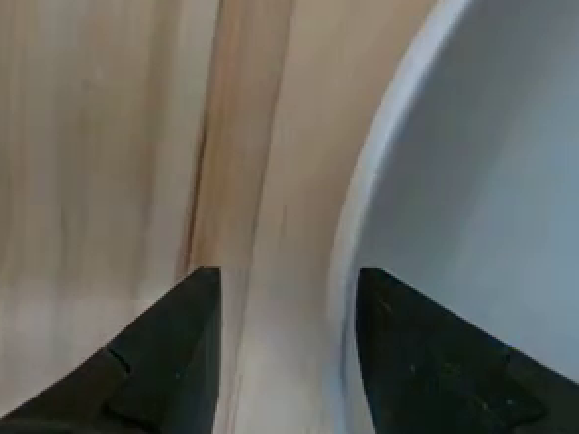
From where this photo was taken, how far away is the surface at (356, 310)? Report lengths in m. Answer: 0.106 metres or so.
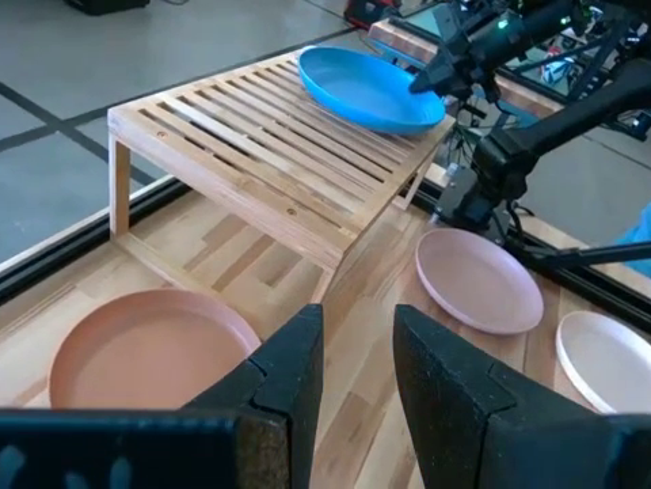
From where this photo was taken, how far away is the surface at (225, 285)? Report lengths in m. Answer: 0.509 metres or so.
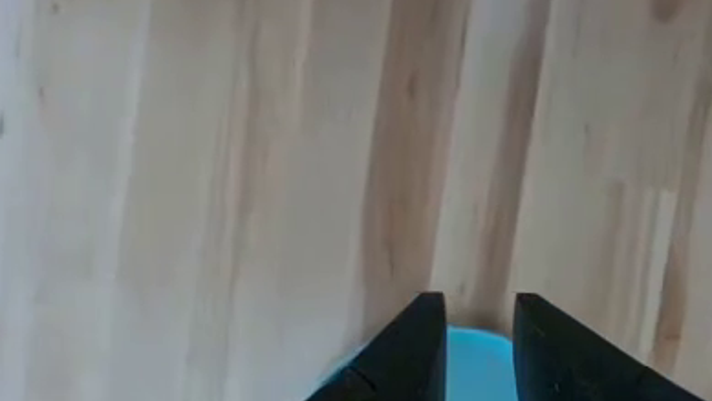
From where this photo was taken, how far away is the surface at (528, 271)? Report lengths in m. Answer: 0.328 metres or so.
